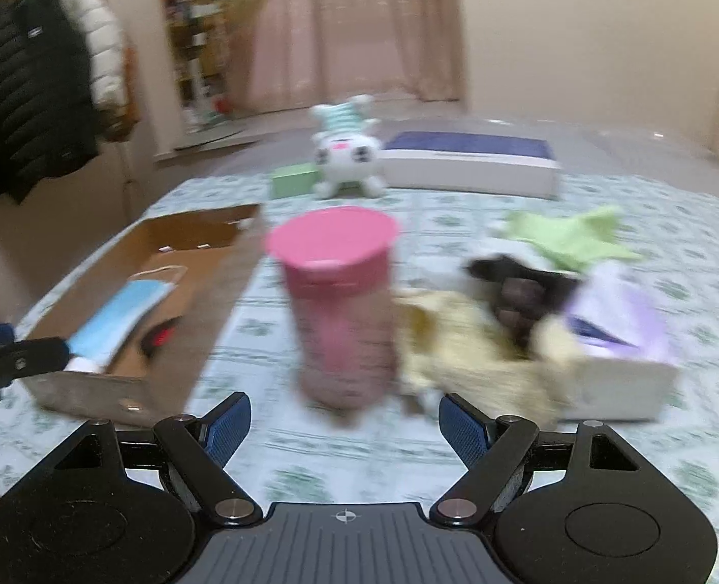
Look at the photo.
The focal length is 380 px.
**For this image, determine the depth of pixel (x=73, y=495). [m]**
Pixel (x=73, y=495) sits about 0.050 metres away.

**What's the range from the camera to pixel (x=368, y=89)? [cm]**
About 202.7 centimetres from the camera.

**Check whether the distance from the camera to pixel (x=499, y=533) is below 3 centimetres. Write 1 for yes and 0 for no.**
0

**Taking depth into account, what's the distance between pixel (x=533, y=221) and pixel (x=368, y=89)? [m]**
Just about 2.040 metres.

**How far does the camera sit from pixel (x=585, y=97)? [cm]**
Around 117.2 centimetres.

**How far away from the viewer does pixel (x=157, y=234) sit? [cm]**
Pixel (x=157, y=234) sits about 54.7 centimetres away.

